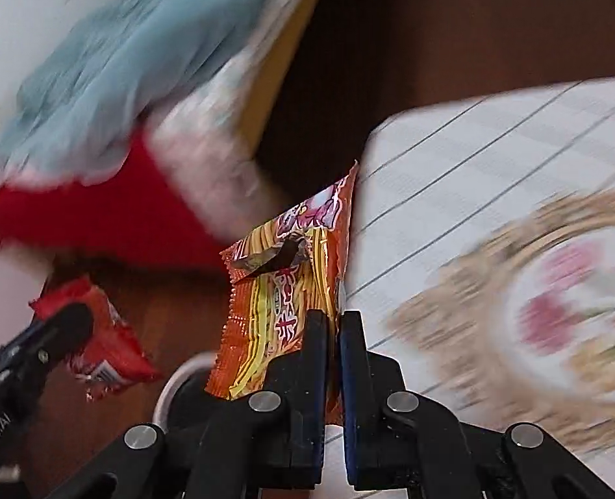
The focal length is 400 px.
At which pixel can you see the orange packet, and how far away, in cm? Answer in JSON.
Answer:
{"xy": [290, 292], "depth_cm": 14.8}

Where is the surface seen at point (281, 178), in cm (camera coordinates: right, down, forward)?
(-7.8, -21.0, 118.7)

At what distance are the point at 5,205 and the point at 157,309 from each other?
0.814 meters

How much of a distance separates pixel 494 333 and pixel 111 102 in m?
0.685

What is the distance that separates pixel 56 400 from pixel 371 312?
153.4cm

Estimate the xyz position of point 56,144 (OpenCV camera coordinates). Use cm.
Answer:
(-55.9, -21.9, 74.1)

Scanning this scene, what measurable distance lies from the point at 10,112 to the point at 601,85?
2191 mm

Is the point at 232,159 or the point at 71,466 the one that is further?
the point at 71,466

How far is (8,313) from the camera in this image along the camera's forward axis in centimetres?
149.1

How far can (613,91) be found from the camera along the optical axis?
0.993 feet

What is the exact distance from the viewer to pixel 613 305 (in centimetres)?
23.5

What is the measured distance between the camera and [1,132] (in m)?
1.374

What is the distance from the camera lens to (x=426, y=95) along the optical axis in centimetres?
104.6

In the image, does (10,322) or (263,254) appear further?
(10,322)

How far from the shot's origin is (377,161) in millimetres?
427

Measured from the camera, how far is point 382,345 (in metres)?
0.328

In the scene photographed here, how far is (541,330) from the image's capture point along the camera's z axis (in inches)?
10.29
